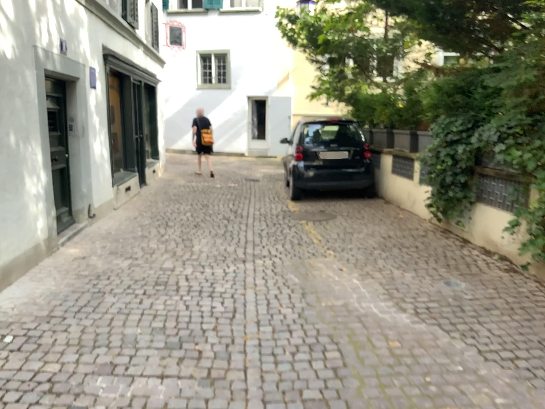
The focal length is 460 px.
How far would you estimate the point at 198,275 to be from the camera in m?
4.35

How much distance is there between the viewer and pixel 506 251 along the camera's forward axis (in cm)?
492

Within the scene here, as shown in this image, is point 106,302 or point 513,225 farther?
point 513,225

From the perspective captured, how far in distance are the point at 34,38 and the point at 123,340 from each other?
3.18 meters

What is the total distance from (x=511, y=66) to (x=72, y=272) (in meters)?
4.52

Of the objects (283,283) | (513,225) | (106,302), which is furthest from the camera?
(513,225)

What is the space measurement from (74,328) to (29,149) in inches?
79.0

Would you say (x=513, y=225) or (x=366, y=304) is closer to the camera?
(x=366, y=304)

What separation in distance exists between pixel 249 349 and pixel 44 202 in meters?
2.88

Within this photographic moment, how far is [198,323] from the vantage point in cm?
328

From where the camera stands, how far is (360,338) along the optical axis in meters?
3.06

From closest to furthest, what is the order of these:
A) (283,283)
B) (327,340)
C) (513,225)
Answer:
(327,340) < (283,283) < (513,225)

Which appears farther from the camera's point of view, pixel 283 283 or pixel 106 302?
pixel 283 283

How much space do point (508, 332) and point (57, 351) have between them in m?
2.95

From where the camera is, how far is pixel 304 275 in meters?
4.38

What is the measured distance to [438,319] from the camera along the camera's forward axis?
3.33 m

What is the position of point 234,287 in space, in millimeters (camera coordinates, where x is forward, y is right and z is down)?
(4043, -298, 731)

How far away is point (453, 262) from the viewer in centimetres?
470

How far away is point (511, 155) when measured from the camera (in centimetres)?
421

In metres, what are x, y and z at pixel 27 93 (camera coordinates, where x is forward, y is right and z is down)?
(4.23, -2.22, -1.02)

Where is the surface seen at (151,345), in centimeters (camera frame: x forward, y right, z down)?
(294, -75, 90)

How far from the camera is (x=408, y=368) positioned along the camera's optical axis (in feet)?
8.79

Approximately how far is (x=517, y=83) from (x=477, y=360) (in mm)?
2623
